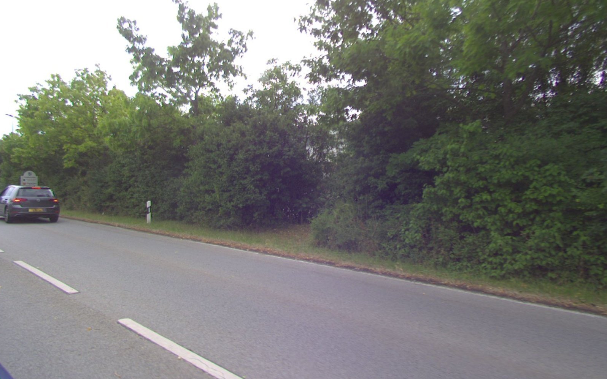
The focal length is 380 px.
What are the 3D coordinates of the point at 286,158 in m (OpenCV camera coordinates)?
(-0.61, -1.08, 13.43)

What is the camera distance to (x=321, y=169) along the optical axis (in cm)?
1467

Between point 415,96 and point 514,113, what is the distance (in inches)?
107

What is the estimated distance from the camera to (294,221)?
45.8 feet

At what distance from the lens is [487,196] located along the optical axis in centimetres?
705

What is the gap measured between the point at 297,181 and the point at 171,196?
5145mm

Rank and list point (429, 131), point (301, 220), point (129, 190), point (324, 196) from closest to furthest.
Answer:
point (429, 131) → point (301, 220) → point (324, 196) → point (129, 190)

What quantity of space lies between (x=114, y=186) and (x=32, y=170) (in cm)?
1794

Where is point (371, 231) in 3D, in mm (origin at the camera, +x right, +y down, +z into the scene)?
(1517, 920, 8643)

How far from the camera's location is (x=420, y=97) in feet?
30.1

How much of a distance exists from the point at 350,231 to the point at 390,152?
226 cm

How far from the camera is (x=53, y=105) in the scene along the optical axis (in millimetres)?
21079

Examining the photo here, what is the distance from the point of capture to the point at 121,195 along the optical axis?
18.0 meters

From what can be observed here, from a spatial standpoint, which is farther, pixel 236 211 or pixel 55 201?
pixel 55 201

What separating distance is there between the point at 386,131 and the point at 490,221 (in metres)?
3.37

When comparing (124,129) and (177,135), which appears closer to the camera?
(124,129)

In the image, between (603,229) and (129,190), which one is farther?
(129,190)

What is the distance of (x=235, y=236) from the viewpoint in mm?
12786

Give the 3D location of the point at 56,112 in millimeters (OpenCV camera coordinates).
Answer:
(-13941, -4219, 20740)

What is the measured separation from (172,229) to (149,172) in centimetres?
353

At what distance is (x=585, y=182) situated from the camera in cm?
657

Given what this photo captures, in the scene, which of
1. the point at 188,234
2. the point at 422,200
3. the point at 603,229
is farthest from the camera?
the point at 188,234

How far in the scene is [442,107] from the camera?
9369 millimetres
